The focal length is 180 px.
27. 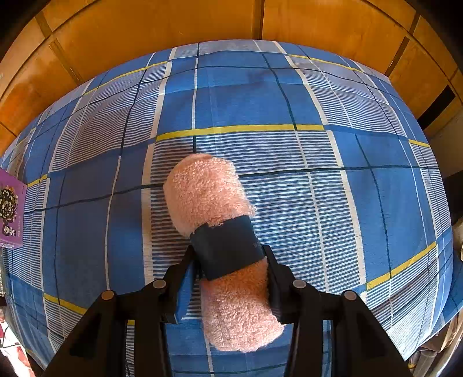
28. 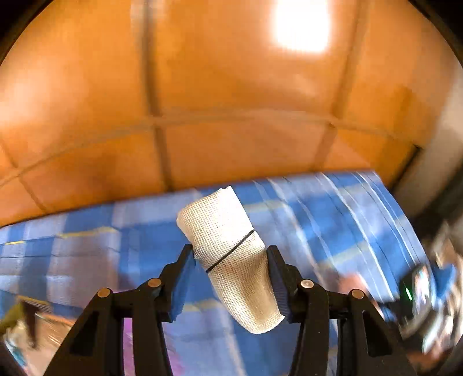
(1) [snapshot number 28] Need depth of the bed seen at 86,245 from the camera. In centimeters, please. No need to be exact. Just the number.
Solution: 25
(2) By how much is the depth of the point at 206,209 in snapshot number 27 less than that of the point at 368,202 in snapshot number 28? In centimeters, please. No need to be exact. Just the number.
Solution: 30
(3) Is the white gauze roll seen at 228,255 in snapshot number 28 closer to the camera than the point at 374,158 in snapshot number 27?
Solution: yes
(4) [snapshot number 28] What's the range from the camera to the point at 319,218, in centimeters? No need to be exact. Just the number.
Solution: 35
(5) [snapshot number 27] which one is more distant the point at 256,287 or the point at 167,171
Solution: point at 167,171
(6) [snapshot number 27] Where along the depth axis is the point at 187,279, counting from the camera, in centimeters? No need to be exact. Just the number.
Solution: 8
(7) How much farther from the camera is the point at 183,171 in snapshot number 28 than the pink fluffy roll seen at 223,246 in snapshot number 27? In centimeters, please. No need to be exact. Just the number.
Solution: 26
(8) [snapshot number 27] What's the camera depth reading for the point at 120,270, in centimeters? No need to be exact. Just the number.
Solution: 12
